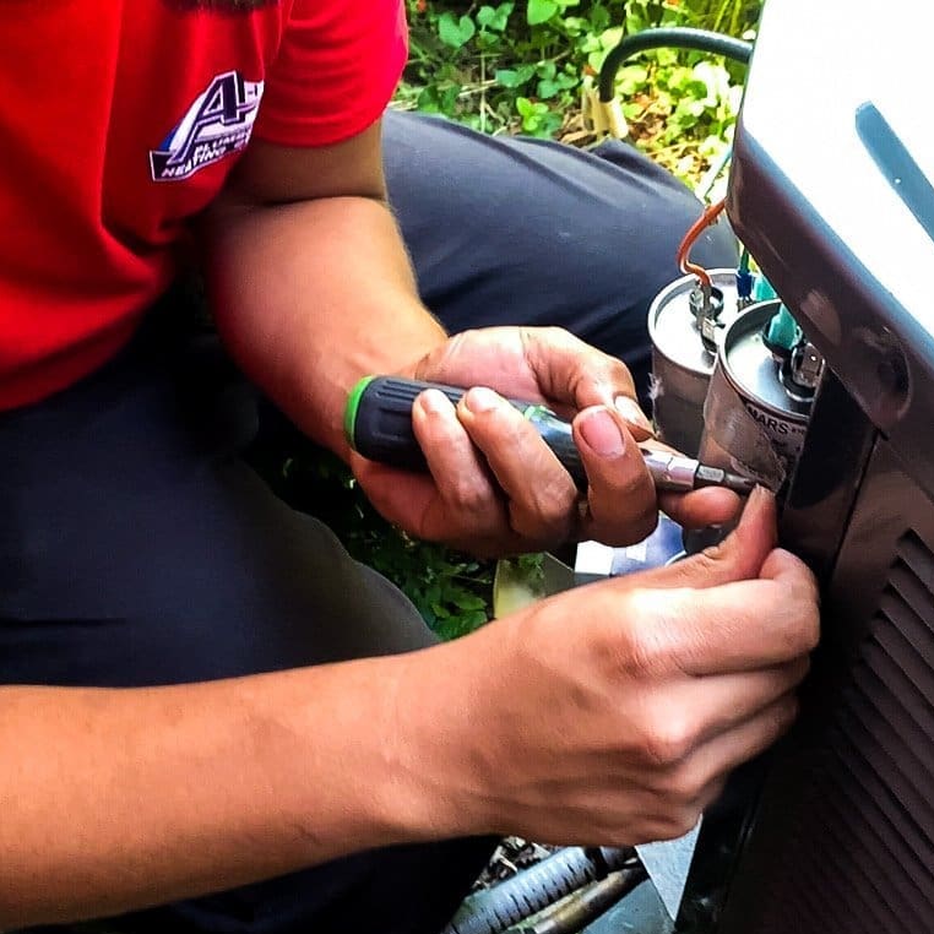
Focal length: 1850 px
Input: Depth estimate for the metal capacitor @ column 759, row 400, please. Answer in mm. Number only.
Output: 772
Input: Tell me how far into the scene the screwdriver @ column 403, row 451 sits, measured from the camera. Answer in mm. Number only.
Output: 887
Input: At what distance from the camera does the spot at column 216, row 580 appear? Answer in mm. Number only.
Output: 985
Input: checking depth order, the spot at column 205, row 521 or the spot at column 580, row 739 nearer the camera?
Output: spot at column 580, row 739
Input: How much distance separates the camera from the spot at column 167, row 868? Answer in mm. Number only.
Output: 802
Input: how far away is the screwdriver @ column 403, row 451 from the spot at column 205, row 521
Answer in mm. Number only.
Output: 179
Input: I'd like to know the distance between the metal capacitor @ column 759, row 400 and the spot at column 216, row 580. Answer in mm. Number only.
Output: 351
